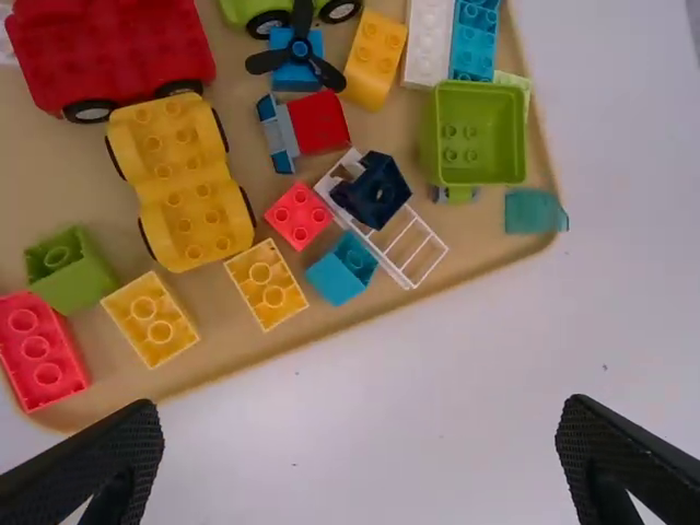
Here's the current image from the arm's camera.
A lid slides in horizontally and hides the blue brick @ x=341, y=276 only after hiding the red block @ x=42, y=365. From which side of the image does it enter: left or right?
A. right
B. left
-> B. left
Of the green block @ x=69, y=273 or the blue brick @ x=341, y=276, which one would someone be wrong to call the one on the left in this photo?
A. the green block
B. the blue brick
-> B. the blue brick
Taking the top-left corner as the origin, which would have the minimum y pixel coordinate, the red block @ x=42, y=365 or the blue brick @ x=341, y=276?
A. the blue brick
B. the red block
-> A. the blue brick
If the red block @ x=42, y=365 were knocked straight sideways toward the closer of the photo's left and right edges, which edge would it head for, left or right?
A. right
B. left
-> B. left
